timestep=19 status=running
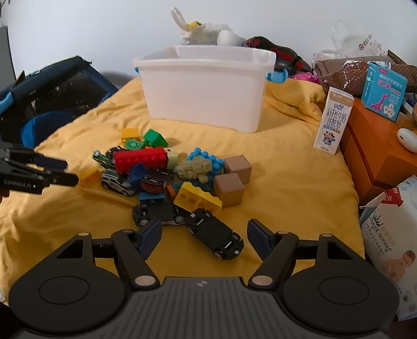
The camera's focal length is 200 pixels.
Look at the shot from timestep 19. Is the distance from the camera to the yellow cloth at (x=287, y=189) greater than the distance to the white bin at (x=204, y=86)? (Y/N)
N

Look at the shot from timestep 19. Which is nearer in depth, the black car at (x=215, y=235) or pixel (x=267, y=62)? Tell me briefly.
The black car at (x=215, y=235), it seems.

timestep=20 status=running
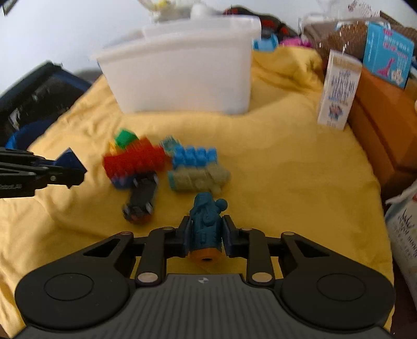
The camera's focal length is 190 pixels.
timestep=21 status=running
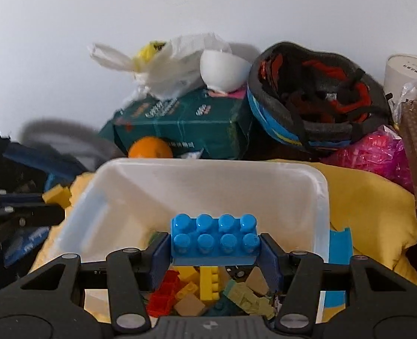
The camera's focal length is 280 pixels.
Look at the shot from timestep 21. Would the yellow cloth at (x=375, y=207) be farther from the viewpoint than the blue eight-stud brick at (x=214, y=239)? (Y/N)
Y

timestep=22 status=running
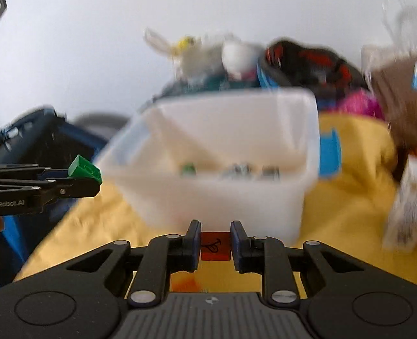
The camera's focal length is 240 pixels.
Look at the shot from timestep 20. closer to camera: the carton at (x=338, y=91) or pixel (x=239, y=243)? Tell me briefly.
I'd say pixel (x=239, y=243).

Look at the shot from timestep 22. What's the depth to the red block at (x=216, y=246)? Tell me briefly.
Close to 5.0 inches.

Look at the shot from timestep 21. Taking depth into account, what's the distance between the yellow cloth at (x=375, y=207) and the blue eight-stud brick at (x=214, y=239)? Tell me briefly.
Estimated: 10.1 inches.

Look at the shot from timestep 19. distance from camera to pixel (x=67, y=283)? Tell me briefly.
Its depth is about 1.7 inches.

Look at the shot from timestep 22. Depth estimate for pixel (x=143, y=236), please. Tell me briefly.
Estimated at 14.2 inches.

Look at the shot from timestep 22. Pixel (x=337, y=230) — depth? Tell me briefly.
The depth is 11.0 inches.

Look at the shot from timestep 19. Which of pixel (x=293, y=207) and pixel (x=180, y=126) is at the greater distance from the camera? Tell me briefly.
Probably pixel (x=180, y=126).

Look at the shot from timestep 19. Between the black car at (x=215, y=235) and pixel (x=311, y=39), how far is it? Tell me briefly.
Close to 29.6 inches.

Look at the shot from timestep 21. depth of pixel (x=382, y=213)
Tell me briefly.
10.9 inches from the camera.

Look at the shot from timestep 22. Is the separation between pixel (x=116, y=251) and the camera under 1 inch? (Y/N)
N

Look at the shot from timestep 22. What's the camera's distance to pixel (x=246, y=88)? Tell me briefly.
Its depth is about 20.4 inches.

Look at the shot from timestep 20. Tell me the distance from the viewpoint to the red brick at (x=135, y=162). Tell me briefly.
Approximately 8.0 inches.

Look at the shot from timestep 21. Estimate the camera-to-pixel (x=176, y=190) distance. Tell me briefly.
It's 13.6 inches away.

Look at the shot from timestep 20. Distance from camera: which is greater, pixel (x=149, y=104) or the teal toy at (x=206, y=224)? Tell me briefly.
Pixel (x=149, y=104) is more distant.

